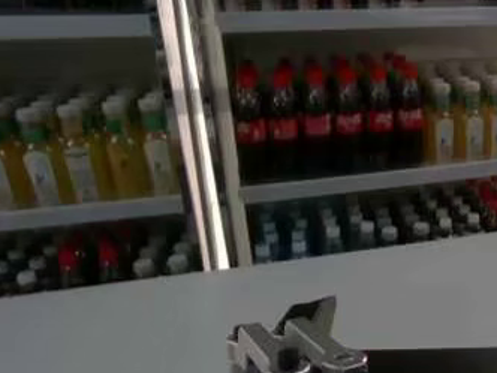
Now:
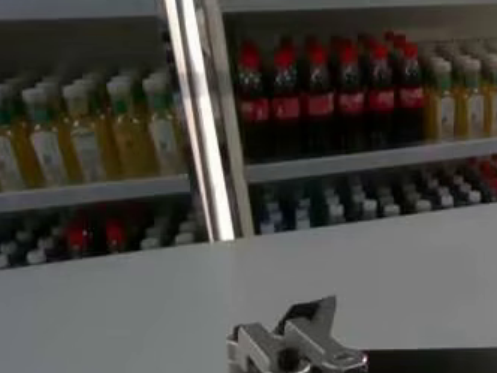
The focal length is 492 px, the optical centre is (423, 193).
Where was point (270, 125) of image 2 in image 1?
[267, 145]
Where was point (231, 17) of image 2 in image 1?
[230, 37]
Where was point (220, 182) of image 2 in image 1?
[215, 203]
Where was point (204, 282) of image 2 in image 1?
[187, 315]
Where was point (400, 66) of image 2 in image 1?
[399, 87]
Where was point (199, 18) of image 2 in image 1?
[196, 39]
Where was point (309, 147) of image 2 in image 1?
[305, 168]
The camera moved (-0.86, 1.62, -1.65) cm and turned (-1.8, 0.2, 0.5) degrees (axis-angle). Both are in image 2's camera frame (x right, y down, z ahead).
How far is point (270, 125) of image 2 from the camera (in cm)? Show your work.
In image 1: (267, 145)
Lens distortion: small
With the camera's turn undone = (267, 145) rotated by (1.8, -0.2, -0.5) degrees = (264, 131)
Shift in x = 264 - 270 = -6 px, too small to triangulate
Estimated depth ≈ 109.2 cm
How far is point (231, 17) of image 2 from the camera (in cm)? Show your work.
In image 1: (230, 37)
Lens distortion: small
With the camera's turn undone = (230, 37) rotated by (1.8, -0.2, -0.5) degrees = (225, 21)
Shift in x = 225 - 231 = -6 px, too small to triangulate
Estimated depth ≈ 124.1 cm
